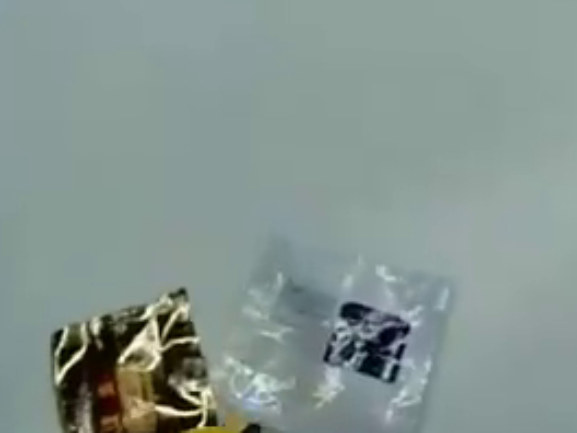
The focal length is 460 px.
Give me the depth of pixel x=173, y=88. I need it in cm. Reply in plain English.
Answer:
The range from the camera to pixel x=173, y=88 is 22.0 centimeters.
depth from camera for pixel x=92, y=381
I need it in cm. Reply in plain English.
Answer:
Pixel x=92, y=381 has a depth from the camera of 14.5 centimeters.
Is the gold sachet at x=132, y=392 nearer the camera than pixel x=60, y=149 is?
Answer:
Yes.
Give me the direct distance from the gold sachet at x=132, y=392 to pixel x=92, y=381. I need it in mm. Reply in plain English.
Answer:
Between the gold sachet at x=132, y=392 and pixel x=92, y=381, the distance is 17 millimeters.
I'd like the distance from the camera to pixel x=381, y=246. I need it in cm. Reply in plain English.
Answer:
From where the picture was taken, pixel x=381, y=246 is about 15.5 centimeters away.
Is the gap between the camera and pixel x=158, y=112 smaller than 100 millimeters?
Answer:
No.
